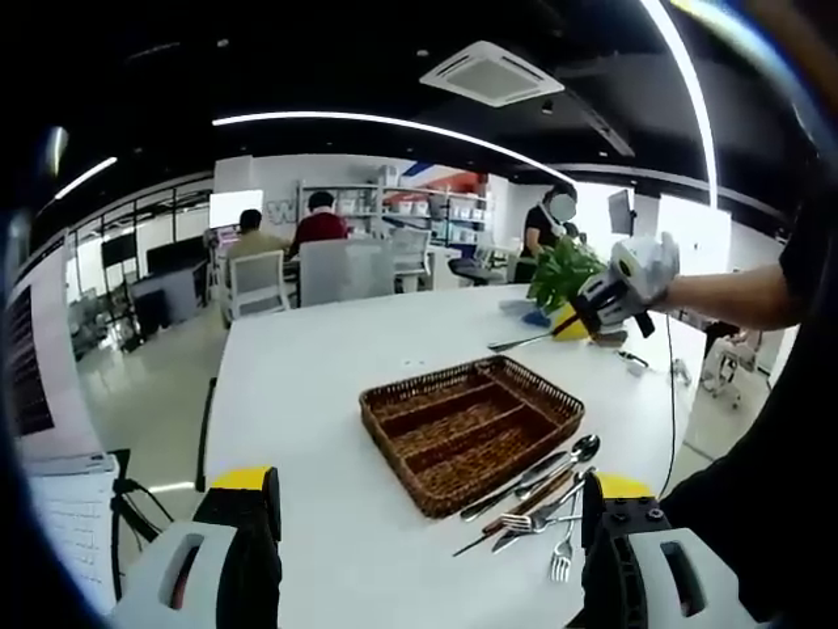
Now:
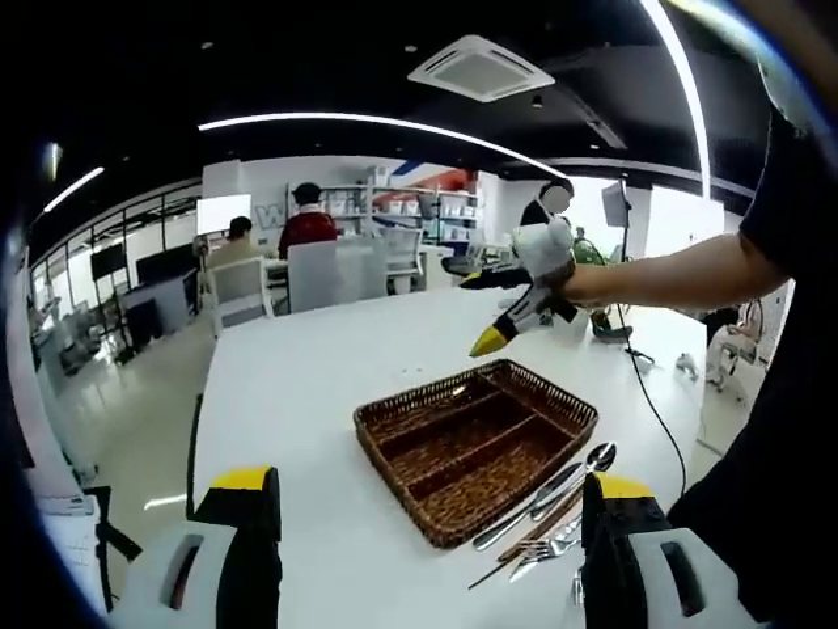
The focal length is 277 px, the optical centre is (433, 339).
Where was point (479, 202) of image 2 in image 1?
[489, 205]
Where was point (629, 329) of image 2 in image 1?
[624, 334]
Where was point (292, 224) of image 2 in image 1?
[305, 222]
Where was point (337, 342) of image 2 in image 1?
[345, 335]
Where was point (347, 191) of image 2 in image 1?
[358, 190]
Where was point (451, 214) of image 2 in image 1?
[460, 216]
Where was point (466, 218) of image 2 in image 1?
[475, 220]
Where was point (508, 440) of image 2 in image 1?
[499, 427]
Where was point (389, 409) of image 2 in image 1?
[391, 394]
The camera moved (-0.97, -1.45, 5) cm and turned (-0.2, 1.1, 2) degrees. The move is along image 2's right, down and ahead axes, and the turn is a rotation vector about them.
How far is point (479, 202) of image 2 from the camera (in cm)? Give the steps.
Match in image 1: (489, 205)
Lens distortion: too large to triangulate
Estimated depth ≈ 573.7 cm
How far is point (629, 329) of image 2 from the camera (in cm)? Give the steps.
Match in image 1: (624, 334)
Lens distortion: too large to triangulate
Estimated depth ≈ 74.1 cm
